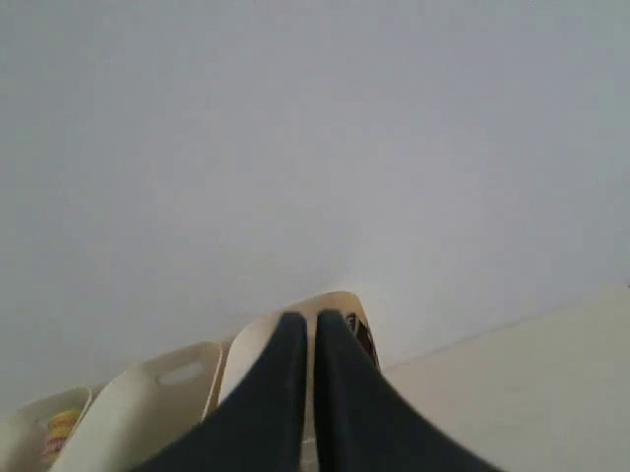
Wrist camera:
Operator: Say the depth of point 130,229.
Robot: Approx. 60.7 cm
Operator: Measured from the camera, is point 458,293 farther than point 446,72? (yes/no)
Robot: Yes
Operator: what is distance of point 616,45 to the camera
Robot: Approx. 56.1 cm
